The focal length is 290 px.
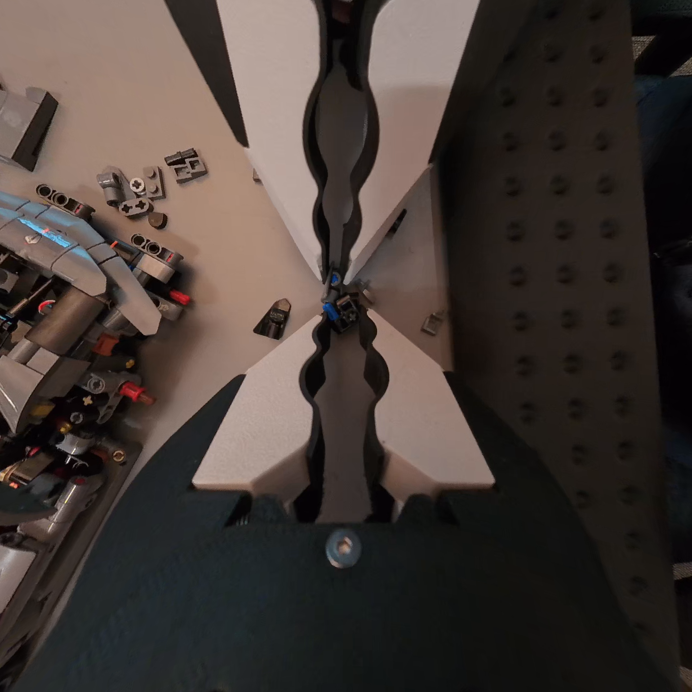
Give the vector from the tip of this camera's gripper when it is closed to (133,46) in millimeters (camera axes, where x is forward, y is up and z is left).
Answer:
(4, 145, 114)

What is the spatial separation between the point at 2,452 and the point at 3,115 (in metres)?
0.165

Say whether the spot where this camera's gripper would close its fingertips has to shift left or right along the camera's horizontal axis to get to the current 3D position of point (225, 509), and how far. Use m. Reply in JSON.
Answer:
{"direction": "left", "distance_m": 0.024}

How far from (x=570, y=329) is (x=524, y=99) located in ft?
0.374

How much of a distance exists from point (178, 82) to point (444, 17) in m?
0.156

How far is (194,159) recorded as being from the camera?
153 millimetres

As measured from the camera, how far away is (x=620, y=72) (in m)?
0.142

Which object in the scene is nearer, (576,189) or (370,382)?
(370,382)

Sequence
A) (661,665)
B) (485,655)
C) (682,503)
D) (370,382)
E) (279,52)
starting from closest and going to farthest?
(485,655) → (279,52) → (370,382) → (661,665) → (682,503)

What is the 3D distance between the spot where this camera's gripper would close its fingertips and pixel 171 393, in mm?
101

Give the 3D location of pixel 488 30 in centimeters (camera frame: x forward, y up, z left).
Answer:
(7.3, 7.9, -3.6)

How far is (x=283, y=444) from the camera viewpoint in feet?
0.233

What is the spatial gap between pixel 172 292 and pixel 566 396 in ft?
0.663

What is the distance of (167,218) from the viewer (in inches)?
6.13

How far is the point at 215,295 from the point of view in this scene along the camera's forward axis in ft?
0.512

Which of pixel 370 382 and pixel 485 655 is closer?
pixel 485 655

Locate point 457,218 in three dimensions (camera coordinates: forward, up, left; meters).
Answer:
(0.149, 0.065, -0.057)

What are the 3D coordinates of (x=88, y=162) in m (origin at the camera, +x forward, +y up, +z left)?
(0.154, 0.098, 0.137)

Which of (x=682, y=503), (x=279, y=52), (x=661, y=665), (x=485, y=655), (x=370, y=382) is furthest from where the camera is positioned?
(x=682, y=503)

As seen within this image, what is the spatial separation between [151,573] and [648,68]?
0.612 meters

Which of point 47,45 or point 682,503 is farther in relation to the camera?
point 682,503

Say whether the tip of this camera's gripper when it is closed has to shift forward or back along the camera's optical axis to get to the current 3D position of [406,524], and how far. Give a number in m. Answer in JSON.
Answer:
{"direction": "back", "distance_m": 0.097}

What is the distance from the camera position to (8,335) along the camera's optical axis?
4.66 inches

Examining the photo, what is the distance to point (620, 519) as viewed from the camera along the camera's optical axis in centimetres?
13.9

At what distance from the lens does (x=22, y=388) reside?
0.340 ft

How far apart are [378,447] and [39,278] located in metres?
0.181

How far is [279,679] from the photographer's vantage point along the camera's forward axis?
0.121 feet
